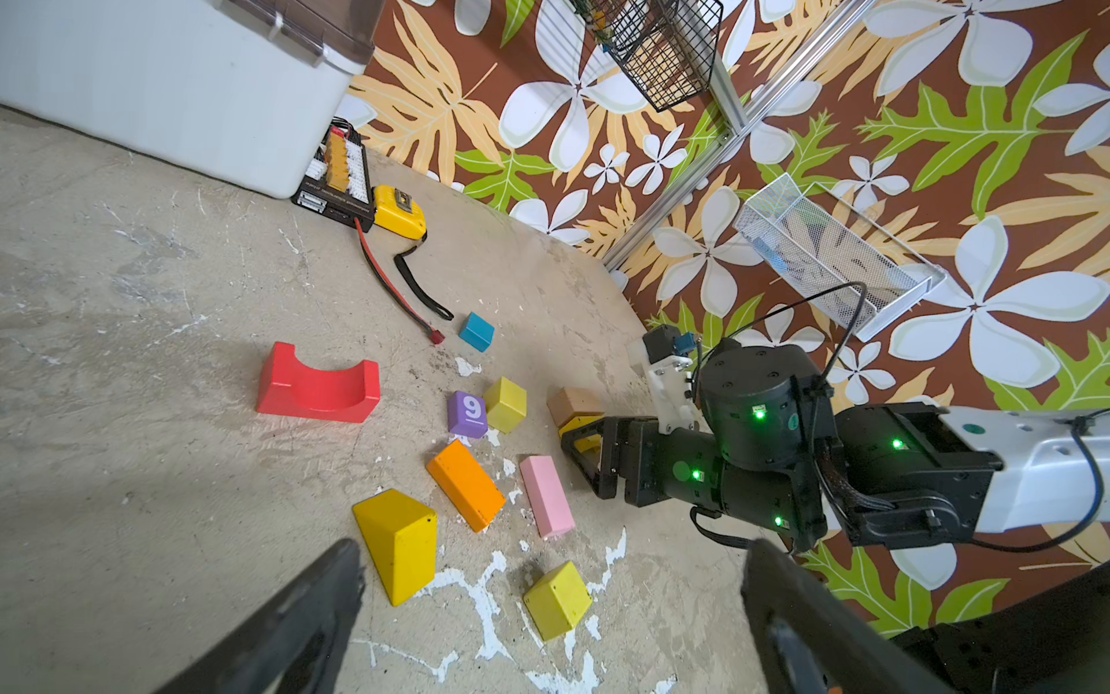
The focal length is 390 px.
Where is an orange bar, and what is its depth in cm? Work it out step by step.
Location: (457, 471)
Endpoints: (441, 451), (493, 518)
Apparent span = √((493 - 441)² + (518 - 451)²) = 85 px
True span ≈ 5.8 cm
Distance = focal length · true span / apparent span = 390 · 5.8 / 85 = 26.6 cm
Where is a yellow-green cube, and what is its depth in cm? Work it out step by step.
Location: (557, 601)
Endpoints: (531, 615), (585, 587)
Apparent span = √((585 - 531)² + (615 - 587)²) = 61 px
True span ≈ 4.0 cm
Distance = focal length · true span / apparent span = 390 · 4.0 / 61 = 25.6 cm
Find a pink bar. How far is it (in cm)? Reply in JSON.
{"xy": [537, 468], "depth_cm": 33.4}
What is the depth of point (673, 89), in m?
0.668
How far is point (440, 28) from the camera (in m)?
0.474
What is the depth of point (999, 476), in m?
0.222
